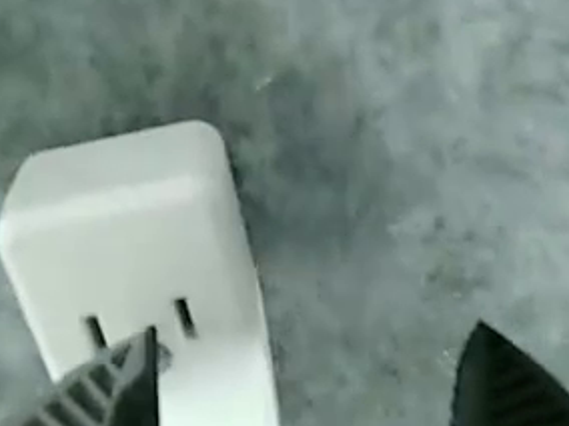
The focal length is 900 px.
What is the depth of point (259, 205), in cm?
13.8
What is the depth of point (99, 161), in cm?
12.5
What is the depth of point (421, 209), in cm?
13.8
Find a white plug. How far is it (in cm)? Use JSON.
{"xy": [121, 239], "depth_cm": 11.9}
